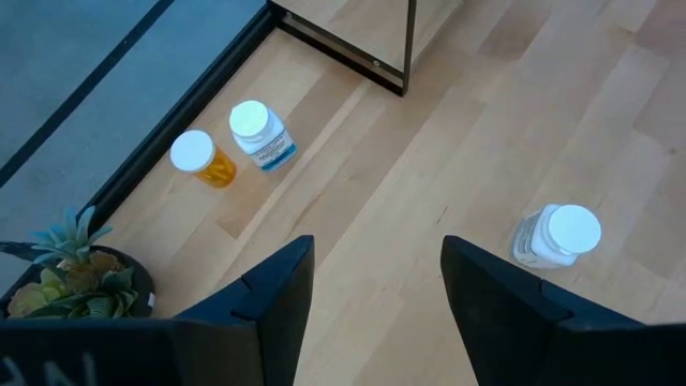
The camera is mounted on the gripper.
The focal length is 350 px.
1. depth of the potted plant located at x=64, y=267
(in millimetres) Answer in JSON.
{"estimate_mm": 306}
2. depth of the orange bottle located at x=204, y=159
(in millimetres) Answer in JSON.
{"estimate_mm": 345}
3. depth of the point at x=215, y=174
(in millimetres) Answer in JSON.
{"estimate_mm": 376}
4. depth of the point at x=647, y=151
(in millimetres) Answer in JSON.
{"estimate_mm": 363}
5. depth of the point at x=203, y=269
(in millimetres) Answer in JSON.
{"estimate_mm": 382}
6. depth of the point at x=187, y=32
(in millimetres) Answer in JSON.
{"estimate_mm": 1558}
